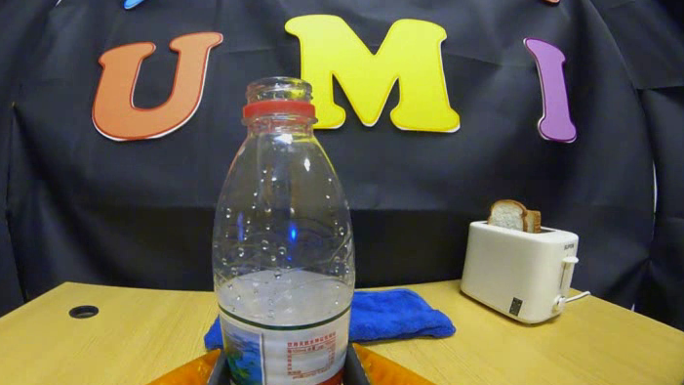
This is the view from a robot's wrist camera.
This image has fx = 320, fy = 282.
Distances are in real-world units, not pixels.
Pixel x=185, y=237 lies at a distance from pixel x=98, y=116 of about 0.353 m.
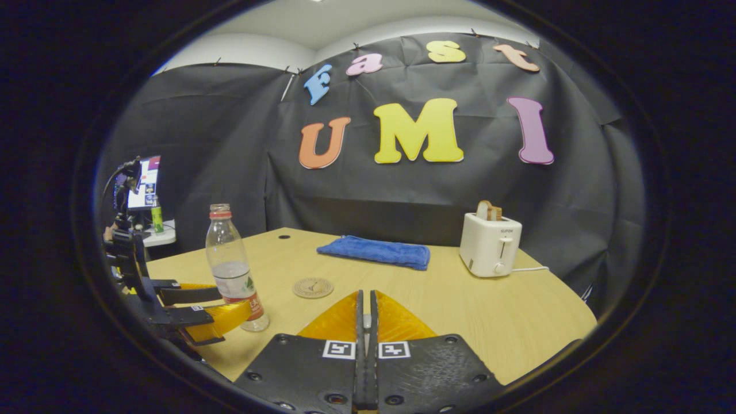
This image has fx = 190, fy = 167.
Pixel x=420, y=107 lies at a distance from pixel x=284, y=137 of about 0.835 m.
